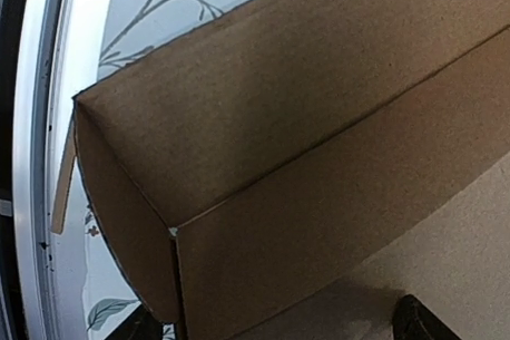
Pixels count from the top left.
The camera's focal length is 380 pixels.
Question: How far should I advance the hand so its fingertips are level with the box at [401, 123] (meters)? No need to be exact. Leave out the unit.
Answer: 0.05

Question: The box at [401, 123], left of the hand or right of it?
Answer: right

